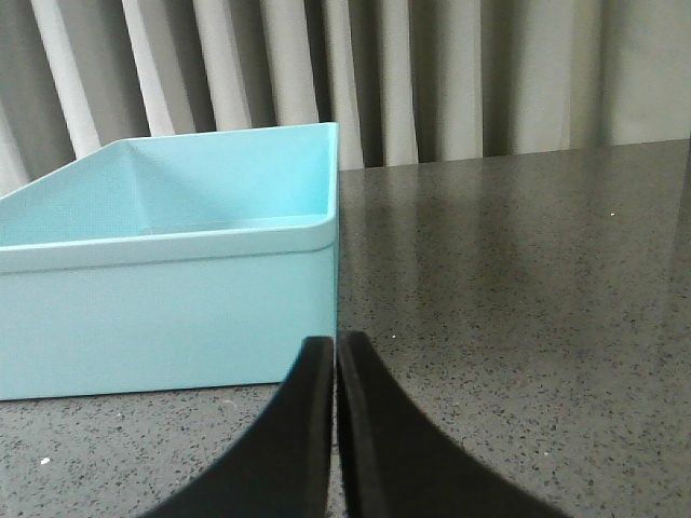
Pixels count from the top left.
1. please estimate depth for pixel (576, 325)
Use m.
The camera is 0.347 m from pixel (576, 325).
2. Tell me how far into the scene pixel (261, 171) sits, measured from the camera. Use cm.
Pixel (261, 171) sits about 57.2 cm away.
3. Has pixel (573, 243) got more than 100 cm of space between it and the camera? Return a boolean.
false
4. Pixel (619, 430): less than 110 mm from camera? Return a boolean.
false
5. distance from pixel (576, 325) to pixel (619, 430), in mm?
Best guess: 96 mm.
